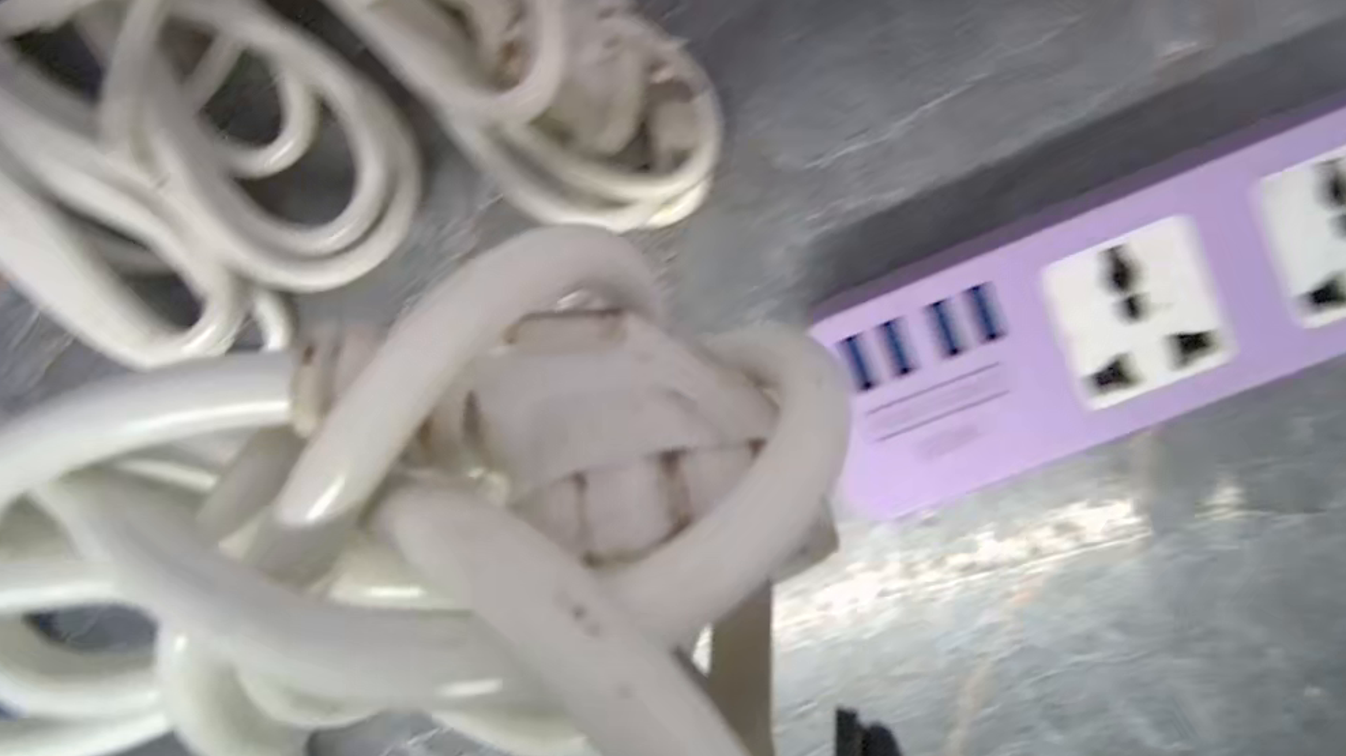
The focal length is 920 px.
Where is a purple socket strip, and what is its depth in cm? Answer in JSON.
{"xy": [1303, 243], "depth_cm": 20.6}
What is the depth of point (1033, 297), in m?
0.215
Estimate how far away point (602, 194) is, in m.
0.233
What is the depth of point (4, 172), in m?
0.242
